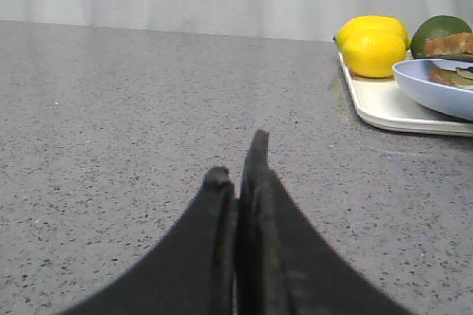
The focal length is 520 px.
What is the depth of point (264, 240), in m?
0.09
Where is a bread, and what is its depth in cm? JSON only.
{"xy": [458, 47], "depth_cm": 45.6}
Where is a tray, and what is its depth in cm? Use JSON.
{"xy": [383, 106], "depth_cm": 51.0}
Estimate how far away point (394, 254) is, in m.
0.28
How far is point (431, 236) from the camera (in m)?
0.30
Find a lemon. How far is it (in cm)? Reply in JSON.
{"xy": [371, 50], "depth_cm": 57.4}
